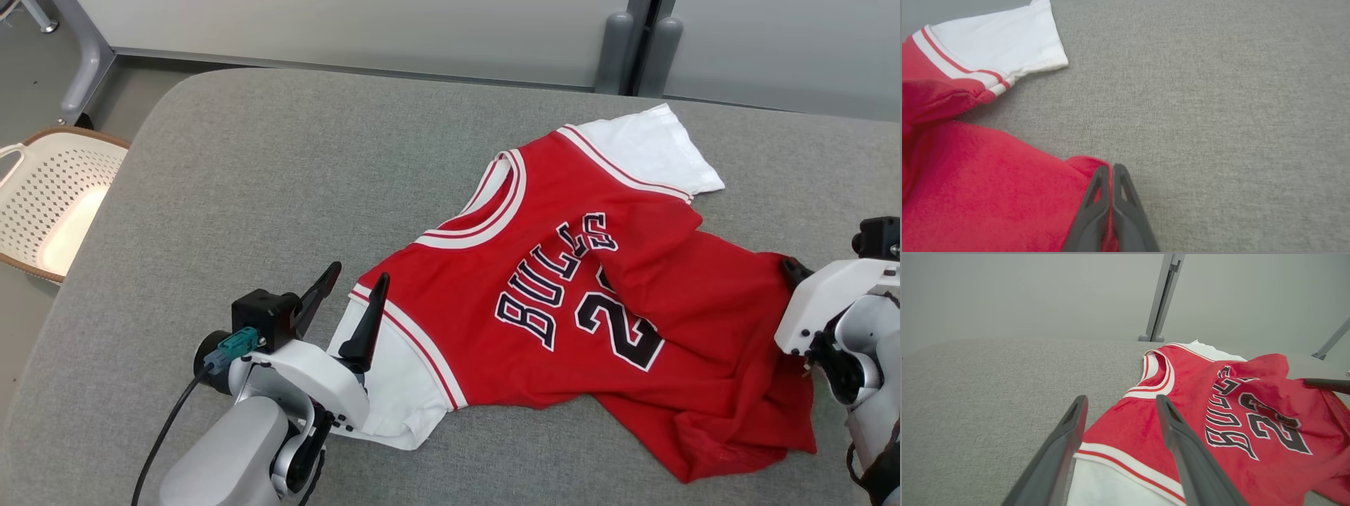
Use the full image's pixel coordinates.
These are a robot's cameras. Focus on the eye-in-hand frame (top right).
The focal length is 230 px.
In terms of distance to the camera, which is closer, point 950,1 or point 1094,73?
point 1094,73

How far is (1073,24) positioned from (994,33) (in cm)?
6.9

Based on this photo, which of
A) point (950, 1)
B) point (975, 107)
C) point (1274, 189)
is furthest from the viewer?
point (950, 1)

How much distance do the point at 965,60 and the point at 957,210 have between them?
0.12 meters

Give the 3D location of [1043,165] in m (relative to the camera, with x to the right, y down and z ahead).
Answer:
(-0.044, 0.021, 0.117)

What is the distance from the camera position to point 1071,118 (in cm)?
14.2

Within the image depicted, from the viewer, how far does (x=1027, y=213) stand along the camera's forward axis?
10.4 centimetres

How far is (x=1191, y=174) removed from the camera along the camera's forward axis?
118 mm

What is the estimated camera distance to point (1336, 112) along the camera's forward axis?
0.441 ft

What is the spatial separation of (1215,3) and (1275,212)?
0.17m

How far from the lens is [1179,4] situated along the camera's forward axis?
210mm

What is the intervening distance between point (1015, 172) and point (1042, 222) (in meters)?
0.03

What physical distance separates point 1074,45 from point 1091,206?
14.3 cm

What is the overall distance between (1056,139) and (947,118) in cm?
6.9

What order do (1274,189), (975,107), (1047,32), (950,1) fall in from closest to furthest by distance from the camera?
(1274,189)
(975,107)
(1047,32)
(950,1)

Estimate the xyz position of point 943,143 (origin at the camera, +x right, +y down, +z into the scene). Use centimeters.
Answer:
(-10.7, 1.0, 12.5)

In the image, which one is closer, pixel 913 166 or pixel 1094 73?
pixel 913 166

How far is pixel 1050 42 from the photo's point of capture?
183mm

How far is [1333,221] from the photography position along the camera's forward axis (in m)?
0.10

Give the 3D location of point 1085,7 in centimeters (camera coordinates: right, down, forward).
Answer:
(-3.8, -10.8, 21.9)

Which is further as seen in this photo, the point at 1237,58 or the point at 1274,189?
the point at 1237,58

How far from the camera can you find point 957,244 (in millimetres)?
97

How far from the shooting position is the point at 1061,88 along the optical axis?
15.8 cm
